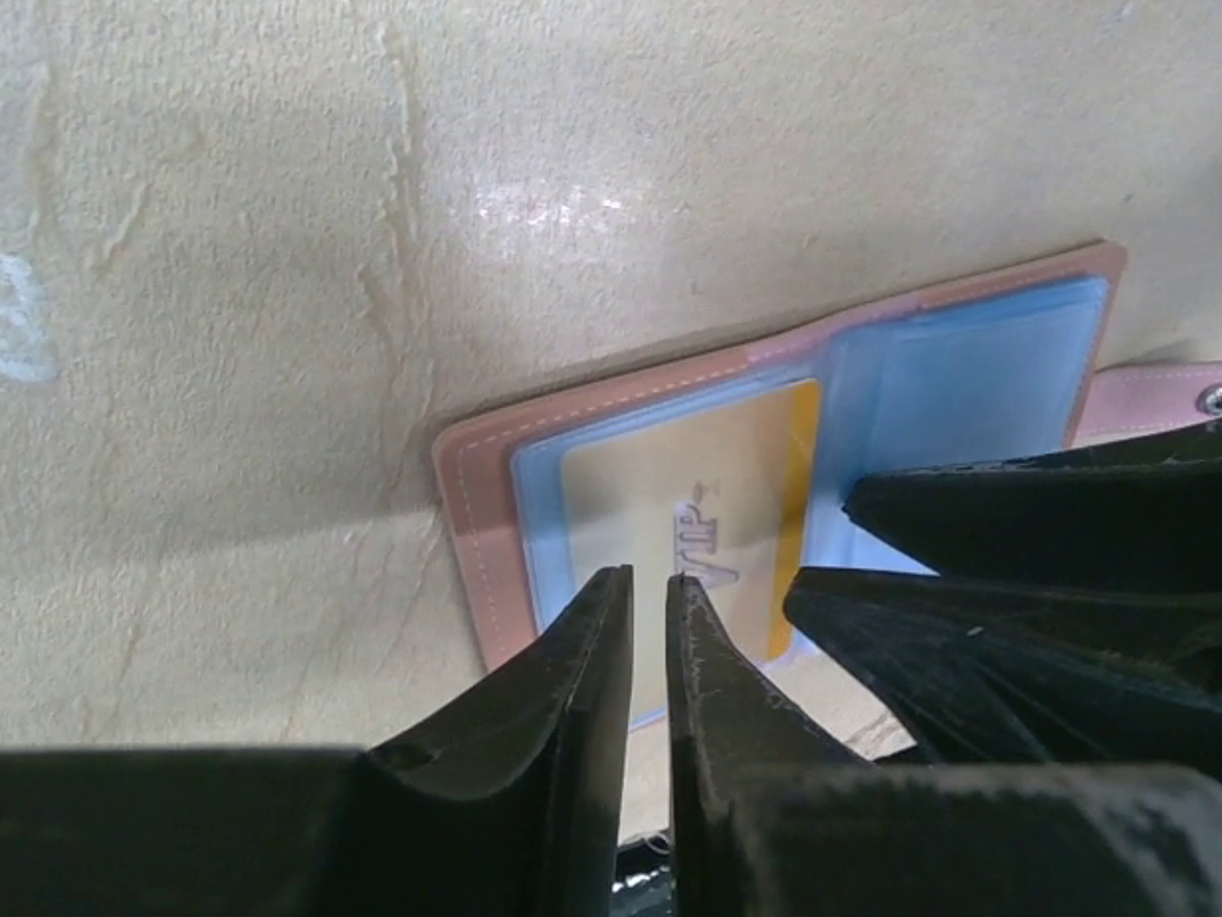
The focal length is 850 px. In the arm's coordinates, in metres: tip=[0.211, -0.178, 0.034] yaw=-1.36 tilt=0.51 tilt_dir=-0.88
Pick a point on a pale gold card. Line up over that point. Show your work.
Pale gold card: at (684, 490)
Where the gripper would land: (599, 512)
Gap right in the picture ≈ 0.016 m
Gap up in the picture ≈ 0.001 m
Picture right, in the arm's axes = (cos(yaw), sin(yaw)) = (cos(-1.36), sin(-1.36)) = (0.209, -0.978)
Picture up, in the arm's axes = (-sin(yaw), cos(yaw)) = (0.978, 0.209)
Move = gap right × picture right + gap up × picture up = 0.016 × (0.209, -0.978) + 0.001 × (0.978, 0.209) = (0.004, -0.015) m
Goal = tip + move = (0.211, -0.178) + (0.004, -0.015) = (0.215, -0.193) m
Distance to move = √(0.004² + (-0.015)²) = 0.016 m
Lined up before the move (within 0.02 m)? 0.016 < 0.02, so yes
